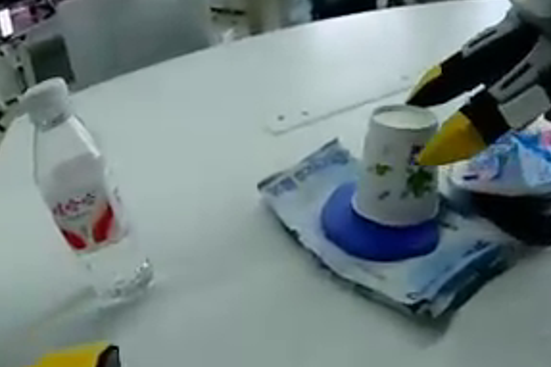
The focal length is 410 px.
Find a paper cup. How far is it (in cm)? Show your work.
Position in the image: (396, 189)
Opposite edges: (396, 106), (396, 225)
Size in pixels = 225 - 106 = 119 px
Real size ≈ 9.1 cm
Distance = focal length * real size / size in pixels = 410 * 9.1 / 119 = 31.4 cm
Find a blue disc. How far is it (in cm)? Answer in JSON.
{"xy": [367, 241], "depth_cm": 31.2}
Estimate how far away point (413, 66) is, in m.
0.705
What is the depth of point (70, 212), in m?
0.229
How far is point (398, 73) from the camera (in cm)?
67.4
